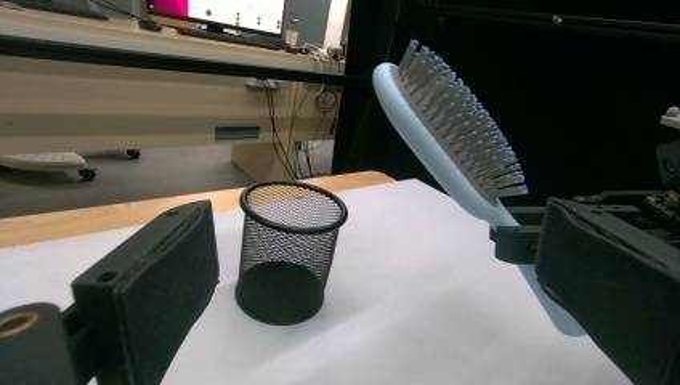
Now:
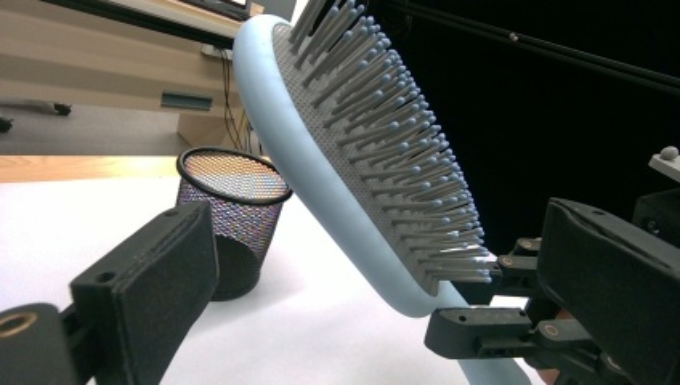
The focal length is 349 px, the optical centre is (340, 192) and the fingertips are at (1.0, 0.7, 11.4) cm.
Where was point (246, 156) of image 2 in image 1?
[300, 185]
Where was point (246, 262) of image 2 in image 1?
[311, 285]
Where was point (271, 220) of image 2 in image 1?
[330, 246]
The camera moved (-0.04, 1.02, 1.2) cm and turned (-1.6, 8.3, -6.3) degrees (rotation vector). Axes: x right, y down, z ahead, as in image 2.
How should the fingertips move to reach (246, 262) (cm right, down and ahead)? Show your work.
In image 1: (311, 285)
Lens distortion: small
With the camera's turn undone = (311, 285) rotated by (1.6, -8.3, 6.3) degrees = (250, 270)
Disparity in y = 270 − 262 = 8 px, too small to triangulate
Depth by eye ≈ 27.8 cm
Right of the camera = (x − centre x) × depth / focal length = (246 − 340) × 27.8 / 349 = -7.5 cm
Down from the camera = (y − centre y) × depth / focal length = (262 − 192) × 27.8 / 349 = 5.6 cm
Offset = (right, down, depth) − fingertips = (-7.5, 5.6, 27.8) − (1.0, 0.7, 11.4) = (-8.5, 4.9, 16.4) cm
Between the fingers? no
